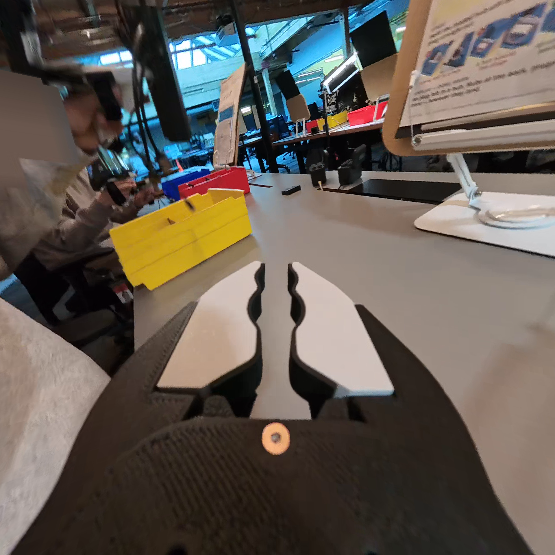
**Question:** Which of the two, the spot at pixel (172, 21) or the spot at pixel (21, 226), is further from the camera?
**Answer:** I'd go with the spot at pixel (172, 21).

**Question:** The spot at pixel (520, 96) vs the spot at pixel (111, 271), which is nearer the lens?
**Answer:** The spot at pixel (520, 96) is nearer.

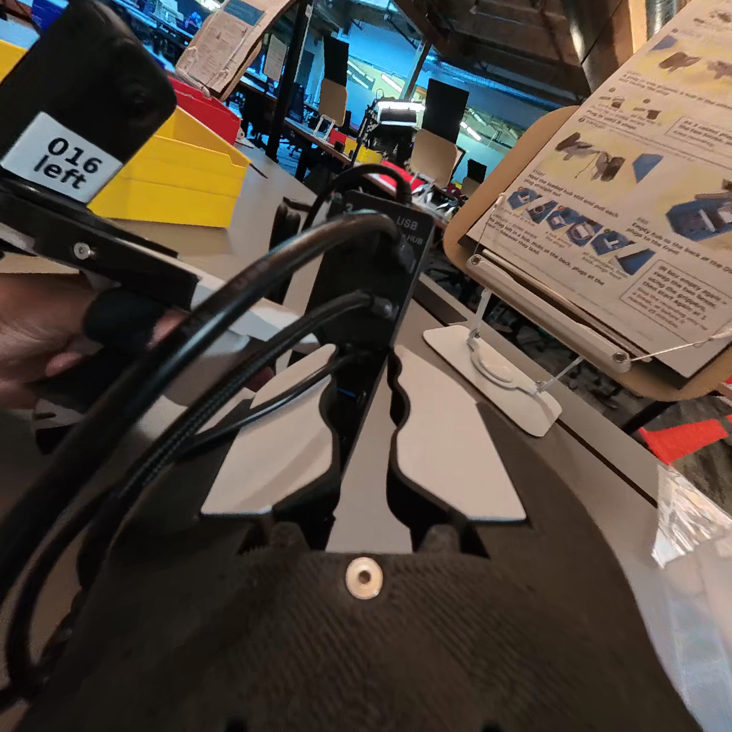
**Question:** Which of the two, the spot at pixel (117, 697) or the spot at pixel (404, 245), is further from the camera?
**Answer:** I'd go with the spot at pixel (404, 245).

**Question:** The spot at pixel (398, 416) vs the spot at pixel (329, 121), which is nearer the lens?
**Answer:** The spot at pixel (398, 416) is nearer.

